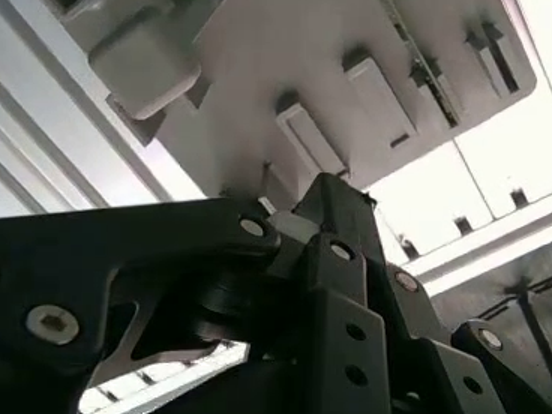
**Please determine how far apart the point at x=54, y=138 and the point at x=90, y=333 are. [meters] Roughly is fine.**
0.33m

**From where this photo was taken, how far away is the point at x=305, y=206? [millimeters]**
164mm

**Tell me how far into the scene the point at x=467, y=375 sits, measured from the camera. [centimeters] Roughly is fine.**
10cm

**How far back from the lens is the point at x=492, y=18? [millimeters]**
323mm

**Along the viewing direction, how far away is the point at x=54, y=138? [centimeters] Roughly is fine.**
38cm

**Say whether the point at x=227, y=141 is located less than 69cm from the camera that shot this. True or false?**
true

